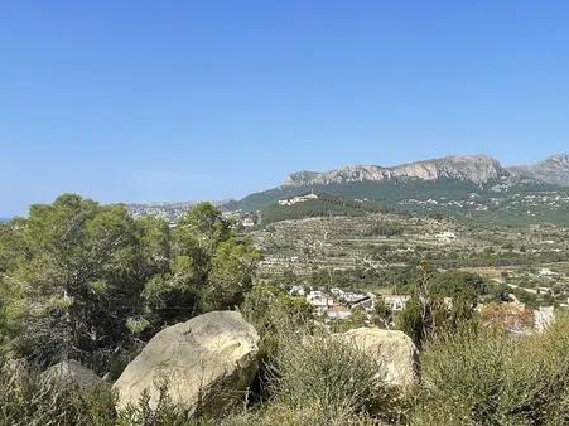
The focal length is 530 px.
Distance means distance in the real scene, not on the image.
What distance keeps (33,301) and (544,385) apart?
44.6 ft

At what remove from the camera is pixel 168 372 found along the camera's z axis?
4602 millimetres

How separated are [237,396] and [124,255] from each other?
11.5 metres

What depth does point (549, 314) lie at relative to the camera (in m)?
6.49

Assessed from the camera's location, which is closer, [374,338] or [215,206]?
[374,338]

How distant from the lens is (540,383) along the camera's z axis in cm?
411

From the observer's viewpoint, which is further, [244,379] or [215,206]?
[215,206]

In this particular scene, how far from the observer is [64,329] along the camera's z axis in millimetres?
14671

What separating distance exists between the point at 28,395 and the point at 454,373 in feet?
10.9

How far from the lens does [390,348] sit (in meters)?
5.37

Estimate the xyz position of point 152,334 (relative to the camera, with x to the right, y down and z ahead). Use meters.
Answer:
(-3.85, 3.55, 15.45)

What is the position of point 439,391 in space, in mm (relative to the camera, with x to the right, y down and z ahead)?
(1281, 1475, 4353)

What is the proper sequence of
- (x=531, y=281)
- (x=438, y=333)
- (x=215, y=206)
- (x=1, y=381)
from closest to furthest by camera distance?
(x=1, y=381) < (x=438, y=333) < (x=215, y=206) < (x=531, y=281)

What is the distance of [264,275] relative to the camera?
24.6 m

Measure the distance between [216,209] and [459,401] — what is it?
15.5 m

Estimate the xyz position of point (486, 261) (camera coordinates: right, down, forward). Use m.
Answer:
(26.06, 6.31, 68.67)

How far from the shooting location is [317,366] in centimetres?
435

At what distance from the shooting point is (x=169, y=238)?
1714cm

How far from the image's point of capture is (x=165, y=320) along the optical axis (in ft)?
51.6

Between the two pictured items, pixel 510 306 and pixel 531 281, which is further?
pixel 531 281

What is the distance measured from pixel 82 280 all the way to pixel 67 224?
160 centimetres

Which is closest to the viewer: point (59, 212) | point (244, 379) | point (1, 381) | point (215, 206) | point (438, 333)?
point (1, 381)

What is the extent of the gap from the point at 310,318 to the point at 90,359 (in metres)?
8.10
